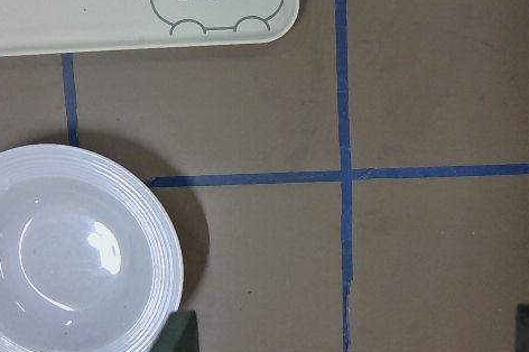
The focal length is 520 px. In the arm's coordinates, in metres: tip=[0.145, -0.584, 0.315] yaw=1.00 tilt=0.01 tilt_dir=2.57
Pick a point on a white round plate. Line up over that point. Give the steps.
White round plate: at (70, 265)
Where the gripper would land: (329, 167)
Error right in the picture ≈ -0.240 m
Error up in the picture ≈ -0.087 m
Picture right, in the arm's axes = (cos(yaw), sin(yaw)) = (cos(1.00), sin(1.00)) = (0.540, 0.841)
Picture up, in the arm's axes = (-sin(yaw), cos(yaw)) = (-0.841, 0.540)
Move = error right × picture right + error up × picture up = -0.240 × (0.540, 0.841) + (-0.087) × (-0.841, 0.540) = (-0.056, -0.249) m
Target = tip + move = (0.145, -0.584) + (-0.056, -0.249) = (0.089, -0.833) m
Distance to move = √((-0.056)² + (-0.249)²) = 0.255 m
Lined up already (within 0.02 m)? 0.255 ≥ 0.02, so no
